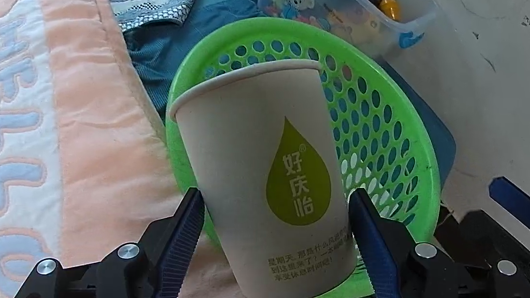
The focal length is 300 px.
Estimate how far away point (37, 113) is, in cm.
17.6
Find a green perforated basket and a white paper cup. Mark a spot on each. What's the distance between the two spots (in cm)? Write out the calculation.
Green perforated basket: pixel (384, 150), depth: about 34.2 cm
White paper cup: pixel (255, 131), depth: about 9.1 cm
Difference in the image plane: about 14.3 cm
Depth difference = 34.2 - 9.1 = 25.1 cm
Straight-line distance = sqrt(difference in the image plane^2 + depth difference^2) = sqrt(14.3^2 + 25.1^2) = 28.9 cm
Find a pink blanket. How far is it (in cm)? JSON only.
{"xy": [27, 150], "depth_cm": 15.9}
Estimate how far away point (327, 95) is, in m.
0.372
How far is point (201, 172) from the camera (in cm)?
10.1
